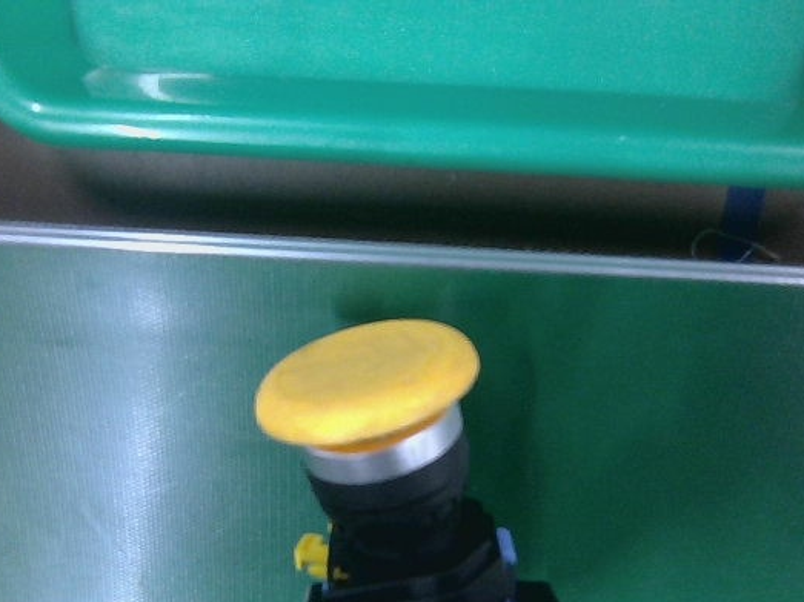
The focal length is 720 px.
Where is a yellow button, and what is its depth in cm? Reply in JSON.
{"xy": [374, 383], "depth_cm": 12.2}
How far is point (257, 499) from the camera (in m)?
0.167
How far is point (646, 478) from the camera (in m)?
0.158
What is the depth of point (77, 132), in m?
0.183
